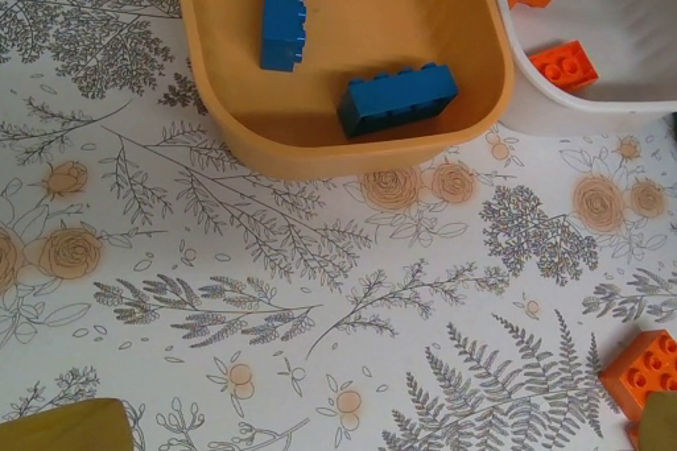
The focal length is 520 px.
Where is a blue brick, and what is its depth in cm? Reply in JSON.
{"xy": [284, 8], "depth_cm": 28.4}
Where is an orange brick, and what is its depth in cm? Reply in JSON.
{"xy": [653, 364], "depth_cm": 30.3}
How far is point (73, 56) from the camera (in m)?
0.281
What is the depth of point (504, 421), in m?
0.290
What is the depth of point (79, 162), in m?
0.267
